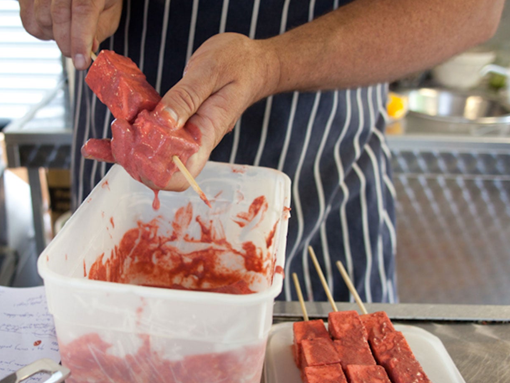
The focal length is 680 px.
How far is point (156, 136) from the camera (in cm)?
53.6
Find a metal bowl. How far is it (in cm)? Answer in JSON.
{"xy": [460, 107], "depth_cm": 166.3}
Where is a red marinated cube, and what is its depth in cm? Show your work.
Location: (120, 85)
Edges: (95, 60), (151, 109)
Size in pixels = √((151 - 95)² + (109 - 60)²) = 74 px
Physical size ≈ 6.6 cm
Depth = focal length × physical size / size in pixels = 680 × 6.6 / 74 = 60.6 cm
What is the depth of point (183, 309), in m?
0.471
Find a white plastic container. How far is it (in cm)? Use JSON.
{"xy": [159, 327], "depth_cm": 48.2}
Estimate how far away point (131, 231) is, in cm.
66.7
